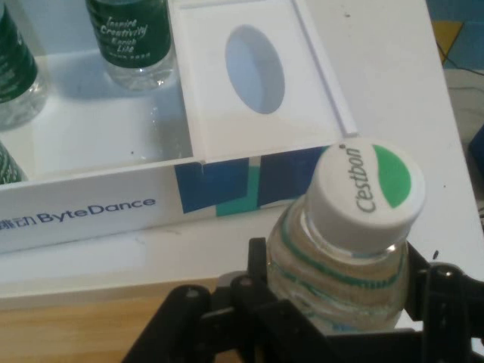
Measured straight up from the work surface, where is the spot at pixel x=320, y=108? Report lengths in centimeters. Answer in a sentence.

The spot at pixel x=320, y=108 is 7.4 cm above the work surface.

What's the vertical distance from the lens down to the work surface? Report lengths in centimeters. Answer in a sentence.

The lens's height over the work surface is 30.8 cm.

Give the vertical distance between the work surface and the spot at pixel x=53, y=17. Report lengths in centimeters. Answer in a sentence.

Relative to the work surface, the height of the spot at pixel x=53, y=17 is 4.0 cm.

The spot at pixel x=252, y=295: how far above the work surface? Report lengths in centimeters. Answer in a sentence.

Measured up from the work surface, the spot at pixel x=252, y=295 is at 18.5 cm.

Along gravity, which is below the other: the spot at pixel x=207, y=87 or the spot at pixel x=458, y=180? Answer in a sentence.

The one that's lower is the spot at pixel x=458, y=180.

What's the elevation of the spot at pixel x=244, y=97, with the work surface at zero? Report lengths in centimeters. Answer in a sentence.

The spot at pixel x=244, y=97 is 7.1 cm above the work surface.

